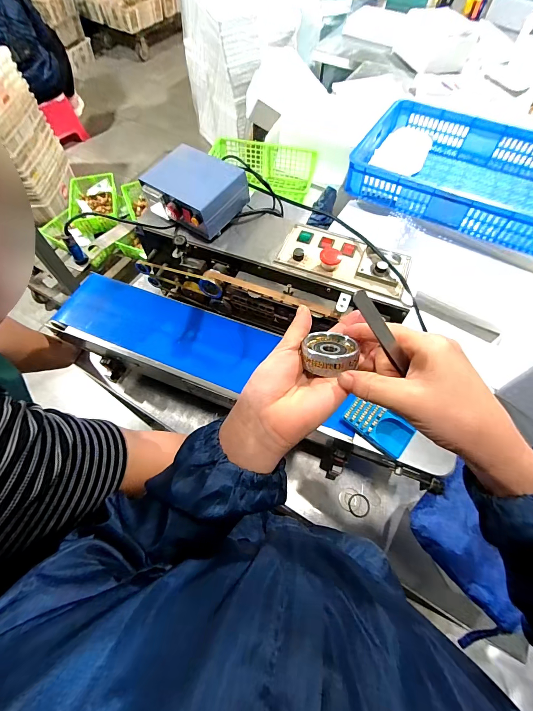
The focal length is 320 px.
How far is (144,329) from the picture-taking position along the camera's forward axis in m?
0.625

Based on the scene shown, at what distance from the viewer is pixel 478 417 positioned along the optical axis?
20.0 centimetres

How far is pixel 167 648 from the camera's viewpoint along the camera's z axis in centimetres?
16.9

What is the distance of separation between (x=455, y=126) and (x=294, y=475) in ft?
3.843

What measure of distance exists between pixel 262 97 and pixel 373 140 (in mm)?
813

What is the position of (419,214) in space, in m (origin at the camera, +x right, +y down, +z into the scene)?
(0.422, -0.387, 0.874)

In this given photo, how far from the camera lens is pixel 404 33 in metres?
1.518

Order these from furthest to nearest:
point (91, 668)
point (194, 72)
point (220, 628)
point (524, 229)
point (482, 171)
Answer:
point (194, 72)
point (482, 171)
point (524, 229)
point (220, 628)
point (91, 668)

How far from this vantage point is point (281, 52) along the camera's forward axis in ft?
4.911

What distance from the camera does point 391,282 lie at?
0.540 m

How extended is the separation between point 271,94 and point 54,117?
1.318 metres

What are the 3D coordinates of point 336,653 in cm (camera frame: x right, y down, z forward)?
(4.0, 17.1, 18.2)

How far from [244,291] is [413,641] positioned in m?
0.500

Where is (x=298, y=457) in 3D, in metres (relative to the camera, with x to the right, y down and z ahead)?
(0.067, 0.216, 0.671)

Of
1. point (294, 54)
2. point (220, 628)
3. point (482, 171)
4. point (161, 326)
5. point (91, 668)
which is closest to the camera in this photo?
point (91, 668)

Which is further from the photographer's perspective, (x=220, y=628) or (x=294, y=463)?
(x=294, y=463)

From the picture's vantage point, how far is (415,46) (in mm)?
1520

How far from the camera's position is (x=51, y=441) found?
0.253 m

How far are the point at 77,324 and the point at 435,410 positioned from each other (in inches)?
25.73

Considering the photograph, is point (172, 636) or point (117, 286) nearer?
point (172, 636)

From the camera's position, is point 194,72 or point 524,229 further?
point 194,72

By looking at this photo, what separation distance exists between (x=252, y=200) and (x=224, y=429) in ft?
2.558

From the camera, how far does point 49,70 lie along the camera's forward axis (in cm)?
175.3
